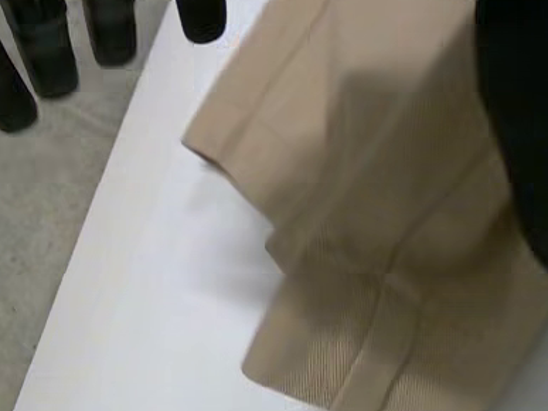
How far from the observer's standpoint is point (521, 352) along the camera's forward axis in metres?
0.148

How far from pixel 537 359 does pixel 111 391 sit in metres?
0.256

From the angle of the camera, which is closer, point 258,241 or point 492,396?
point 492,396

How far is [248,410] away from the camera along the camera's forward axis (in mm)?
216

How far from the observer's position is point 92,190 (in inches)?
21.64

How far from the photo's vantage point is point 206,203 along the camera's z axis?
1.070 ft

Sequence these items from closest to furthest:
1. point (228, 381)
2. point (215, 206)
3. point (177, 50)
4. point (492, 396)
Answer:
1. point (492, 396)
2. point (228, 381)
3. point (215, 206)
4. point (177, 50)

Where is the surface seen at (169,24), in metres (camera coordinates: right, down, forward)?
(-0.104, -0.178, 0.557)

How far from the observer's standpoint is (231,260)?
10.85 inches

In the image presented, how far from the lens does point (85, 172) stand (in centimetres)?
54.7

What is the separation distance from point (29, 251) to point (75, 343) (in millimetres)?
143

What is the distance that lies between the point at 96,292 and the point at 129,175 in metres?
0.108

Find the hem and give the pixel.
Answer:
[373, 364]

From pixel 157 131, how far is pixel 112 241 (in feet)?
0.321

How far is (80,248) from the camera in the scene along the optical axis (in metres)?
0.516

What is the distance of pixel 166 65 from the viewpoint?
1.679 ft

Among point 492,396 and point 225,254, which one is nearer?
point 492,396

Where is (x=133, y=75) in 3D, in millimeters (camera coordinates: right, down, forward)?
(-146, -134, 577)
